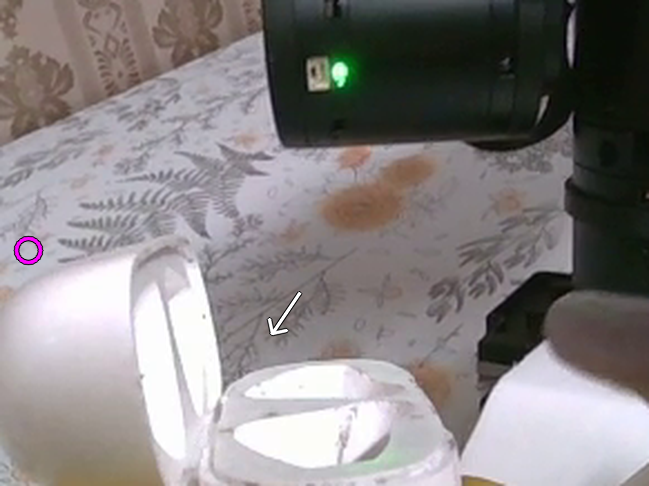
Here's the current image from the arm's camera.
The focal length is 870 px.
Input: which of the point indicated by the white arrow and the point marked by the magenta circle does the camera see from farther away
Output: point marked by the magenta circle
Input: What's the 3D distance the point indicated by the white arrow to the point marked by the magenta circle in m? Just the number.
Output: 0.174
